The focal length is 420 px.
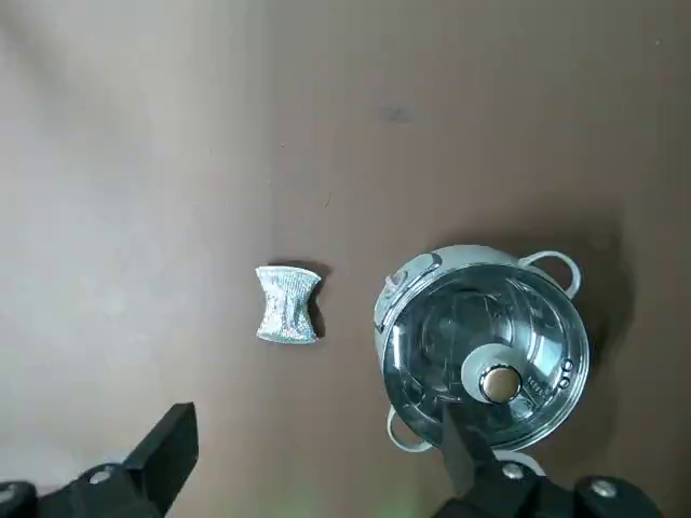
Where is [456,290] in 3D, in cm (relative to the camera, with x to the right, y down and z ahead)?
(15.2, 4.2, 58.4)

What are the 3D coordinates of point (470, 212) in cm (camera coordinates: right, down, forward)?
(17.4, -6.9, 59.0)

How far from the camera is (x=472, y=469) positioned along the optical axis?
0.347ft

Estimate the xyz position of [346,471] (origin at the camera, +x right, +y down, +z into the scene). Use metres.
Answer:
(-0.001, 0.337, 0.667)

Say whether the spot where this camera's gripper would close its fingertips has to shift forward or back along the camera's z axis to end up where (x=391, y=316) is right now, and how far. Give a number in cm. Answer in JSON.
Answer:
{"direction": "forward", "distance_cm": 33.7}

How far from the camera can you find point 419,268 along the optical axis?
508mm

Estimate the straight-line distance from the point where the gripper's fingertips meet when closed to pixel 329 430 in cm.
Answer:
54.4

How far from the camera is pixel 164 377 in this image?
65.2cm

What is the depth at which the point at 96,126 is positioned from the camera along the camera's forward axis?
1.946 ft

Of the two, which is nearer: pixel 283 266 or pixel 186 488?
pixel 283 266

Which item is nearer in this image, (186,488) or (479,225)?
(479,225)

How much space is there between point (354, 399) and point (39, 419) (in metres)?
0.514

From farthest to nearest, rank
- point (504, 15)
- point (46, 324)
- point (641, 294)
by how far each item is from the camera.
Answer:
point (46, 324) > point (641, 294) > point (504, 15)

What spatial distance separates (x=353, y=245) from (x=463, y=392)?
0.253 meters

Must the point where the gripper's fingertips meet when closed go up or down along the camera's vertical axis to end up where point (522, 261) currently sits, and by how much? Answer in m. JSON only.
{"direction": "up", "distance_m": 0.054}

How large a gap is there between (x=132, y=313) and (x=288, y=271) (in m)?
0.257

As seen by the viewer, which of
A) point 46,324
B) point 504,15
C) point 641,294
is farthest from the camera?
point 46,324

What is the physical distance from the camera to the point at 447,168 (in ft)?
1.907

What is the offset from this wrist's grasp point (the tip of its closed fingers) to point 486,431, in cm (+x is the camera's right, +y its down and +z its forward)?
(18.2, 15.8, 36.3)

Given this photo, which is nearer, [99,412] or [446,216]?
[446,216]

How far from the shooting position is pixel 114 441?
0.675 meters

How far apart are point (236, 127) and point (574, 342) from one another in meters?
0.514

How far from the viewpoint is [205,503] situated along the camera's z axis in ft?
2.257

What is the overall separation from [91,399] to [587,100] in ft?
2.827

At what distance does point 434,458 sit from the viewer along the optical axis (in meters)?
0.656

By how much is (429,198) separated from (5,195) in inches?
24.50

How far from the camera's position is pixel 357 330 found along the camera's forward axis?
2.056ft
